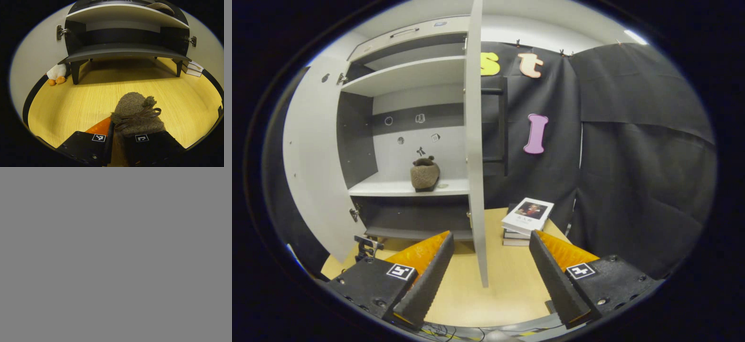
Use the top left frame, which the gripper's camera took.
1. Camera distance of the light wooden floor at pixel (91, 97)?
8.2 inches
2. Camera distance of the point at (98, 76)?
11.3 inches
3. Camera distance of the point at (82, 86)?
9.7 inches
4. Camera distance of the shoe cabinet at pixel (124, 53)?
7.3 inches
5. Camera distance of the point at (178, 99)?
6.6 inches
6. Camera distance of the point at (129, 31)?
11.9 inches
